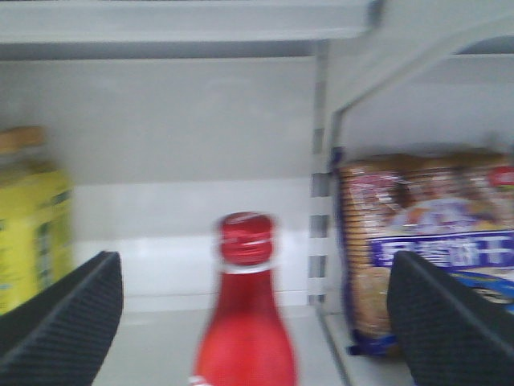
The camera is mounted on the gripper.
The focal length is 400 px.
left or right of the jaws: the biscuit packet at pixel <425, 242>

I'd say right.

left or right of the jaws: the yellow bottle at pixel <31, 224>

I'd say left.

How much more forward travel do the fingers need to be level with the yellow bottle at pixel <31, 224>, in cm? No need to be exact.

Still 20cm.

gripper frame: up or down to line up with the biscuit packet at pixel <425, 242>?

You'd move down.

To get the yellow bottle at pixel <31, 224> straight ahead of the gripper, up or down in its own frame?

The gripper should go down.

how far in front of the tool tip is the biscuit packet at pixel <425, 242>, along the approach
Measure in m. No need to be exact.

I'd say 0.22m.

